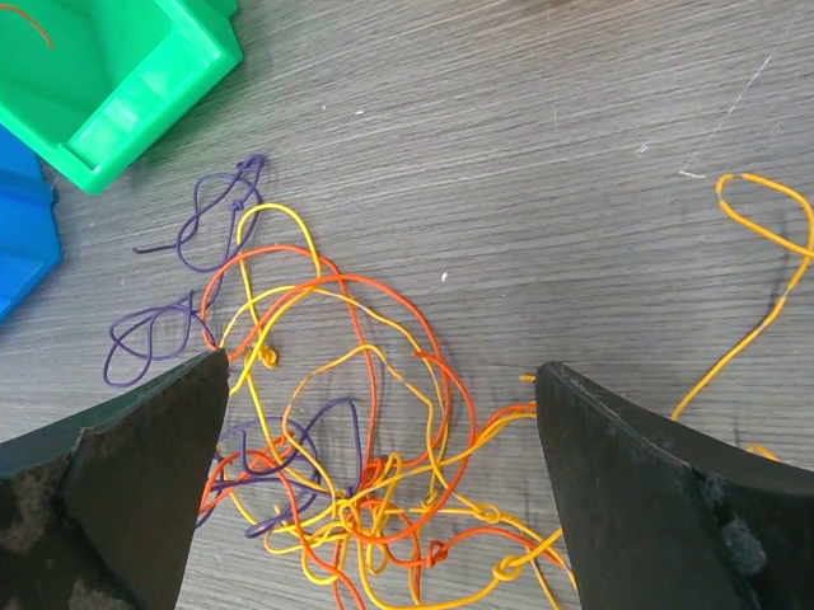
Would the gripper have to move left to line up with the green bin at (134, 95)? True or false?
True
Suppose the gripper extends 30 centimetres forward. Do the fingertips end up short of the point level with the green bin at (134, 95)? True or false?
False
